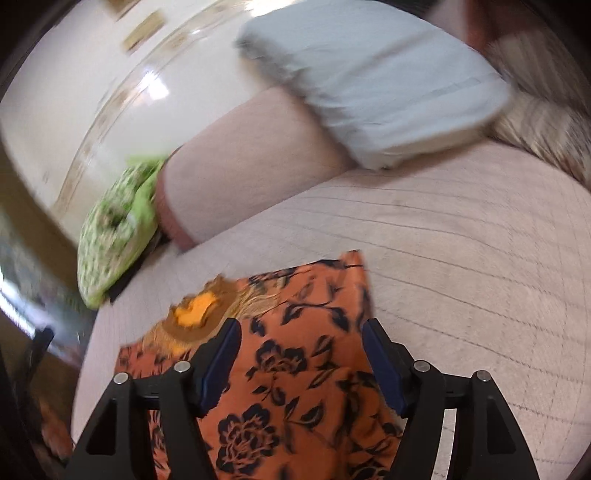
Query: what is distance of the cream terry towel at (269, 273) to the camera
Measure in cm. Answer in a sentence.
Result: I'd need a view that shows the cream terry towel, and this one doesn't.
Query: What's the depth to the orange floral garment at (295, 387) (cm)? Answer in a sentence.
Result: Seen from the camera, the orange floral garment at (295, 387) lies at a depth of 16.9cm.
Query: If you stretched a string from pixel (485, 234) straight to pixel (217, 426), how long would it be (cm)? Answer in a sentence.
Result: The actual distance between pixel (485, 234) and pixel (217, 426) is close to 34.4cm.
